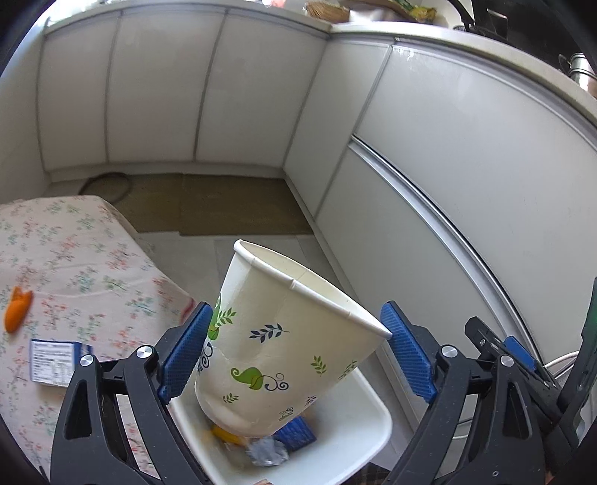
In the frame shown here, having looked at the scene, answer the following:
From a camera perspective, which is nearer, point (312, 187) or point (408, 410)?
point (408, 410)

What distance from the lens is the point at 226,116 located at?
0.754m

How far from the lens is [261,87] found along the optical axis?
0.710 meters

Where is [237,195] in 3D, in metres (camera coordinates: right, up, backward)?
(-0.244, 0.195, -0.890)

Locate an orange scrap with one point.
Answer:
(17,309)

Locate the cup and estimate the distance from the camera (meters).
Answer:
[284, 343], 0.077 meters

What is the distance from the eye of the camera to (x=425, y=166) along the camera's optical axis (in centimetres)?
38.4

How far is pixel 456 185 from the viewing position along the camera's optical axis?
1.077 ft

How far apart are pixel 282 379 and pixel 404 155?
486 millimetres

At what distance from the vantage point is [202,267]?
61.2cm

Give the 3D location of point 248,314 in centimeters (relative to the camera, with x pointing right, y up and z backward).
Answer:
(-1.8, -2.5, -8.0)

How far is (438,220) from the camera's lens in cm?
36.9

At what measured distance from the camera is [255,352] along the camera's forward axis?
0.260 feet

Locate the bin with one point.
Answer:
(358, 440)

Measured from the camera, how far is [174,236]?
0.650 m

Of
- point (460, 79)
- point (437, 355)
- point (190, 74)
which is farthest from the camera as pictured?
point (190, 74)

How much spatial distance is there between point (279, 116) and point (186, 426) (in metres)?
0.966

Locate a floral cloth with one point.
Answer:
[75,261]

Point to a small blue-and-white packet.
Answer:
(56, 361)

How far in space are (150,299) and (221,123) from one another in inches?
29.68

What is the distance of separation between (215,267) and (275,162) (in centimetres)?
58.5

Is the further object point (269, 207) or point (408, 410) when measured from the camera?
point (269, 207)
